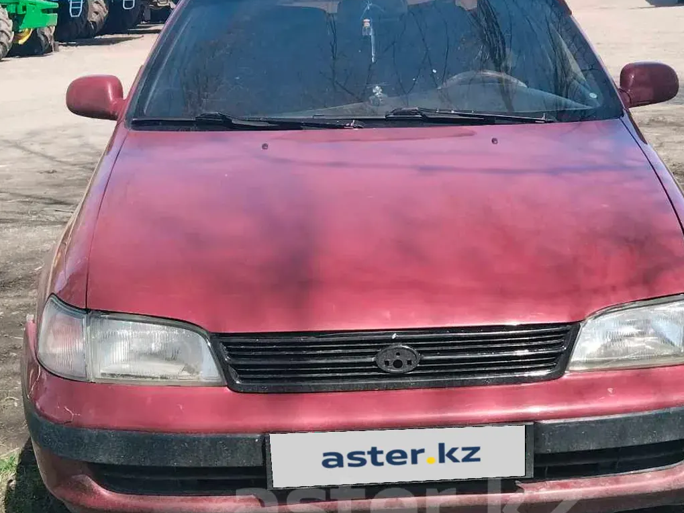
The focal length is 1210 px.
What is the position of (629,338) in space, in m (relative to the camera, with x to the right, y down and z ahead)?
(0.59, 0.17, 2.48)

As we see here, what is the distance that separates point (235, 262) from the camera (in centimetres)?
257

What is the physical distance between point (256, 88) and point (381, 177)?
0.81m

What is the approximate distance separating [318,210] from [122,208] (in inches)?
18.3

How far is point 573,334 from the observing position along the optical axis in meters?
2.45

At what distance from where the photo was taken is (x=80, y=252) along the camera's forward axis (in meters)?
2.71

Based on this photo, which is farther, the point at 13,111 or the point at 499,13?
the point at 13,111

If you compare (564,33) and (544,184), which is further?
(564,33)

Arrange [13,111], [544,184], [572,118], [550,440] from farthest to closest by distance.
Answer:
[13,111]
[572,118]
[544,184]
[550,440]

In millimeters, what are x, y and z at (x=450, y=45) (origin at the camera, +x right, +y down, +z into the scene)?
(335, -650, 3712)

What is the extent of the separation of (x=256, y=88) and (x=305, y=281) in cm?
121

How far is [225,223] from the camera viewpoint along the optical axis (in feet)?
8.94

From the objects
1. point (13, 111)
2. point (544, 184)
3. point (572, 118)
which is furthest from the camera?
point (13, 111)

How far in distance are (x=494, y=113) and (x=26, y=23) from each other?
15389mm

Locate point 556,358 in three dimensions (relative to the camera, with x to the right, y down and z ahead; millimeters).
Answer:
(435, 207, 2448)

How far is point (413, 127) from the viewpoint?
332 cm

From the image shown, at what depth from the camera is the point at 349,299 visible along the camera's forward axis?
2444 millimetres

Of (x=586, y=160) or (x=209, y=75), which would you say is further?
(x=209, y=75)

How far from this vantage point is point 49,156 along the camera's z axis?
8.70 metres

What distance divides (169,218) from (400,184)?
54cm

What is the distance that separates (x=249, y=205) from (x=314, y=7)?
49.7 inches

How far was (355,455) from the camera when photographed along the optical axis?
7.89ft

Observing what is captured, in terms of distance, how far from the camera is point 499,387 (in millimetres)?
2423
